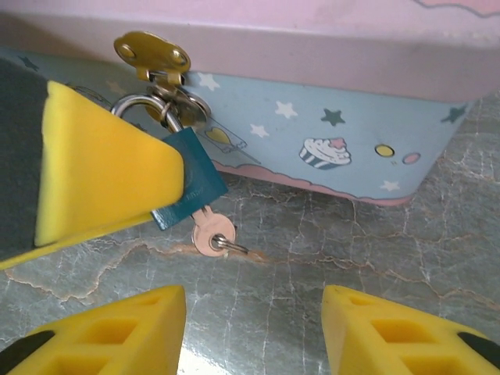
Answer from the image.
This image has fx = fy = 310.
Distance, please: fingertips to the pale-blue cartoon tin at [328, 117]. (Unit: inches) 2.3 inches
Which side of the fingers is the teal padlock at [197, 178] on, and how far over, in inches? Left by 0.7 inches
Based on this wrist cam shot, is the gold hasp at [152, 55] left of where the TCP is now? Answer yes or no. Yes
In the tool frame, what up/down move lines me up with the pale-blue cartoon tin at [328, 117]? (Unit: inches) Up by 2.1 inches
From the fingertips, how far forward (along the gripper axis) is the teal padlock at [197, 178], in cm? 1.7 centimeters
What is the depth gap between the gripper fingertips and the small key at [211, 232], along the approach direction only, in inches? 0.6 inches
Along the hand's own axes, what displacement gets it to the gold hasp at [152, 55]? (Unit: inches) Left by 1.1 inches, up by 2.7 inches, forward by 0.8 inches
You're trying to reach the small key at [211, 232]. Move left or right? Left
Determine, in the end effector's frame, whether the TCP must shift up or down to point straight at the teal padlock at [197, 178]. Up
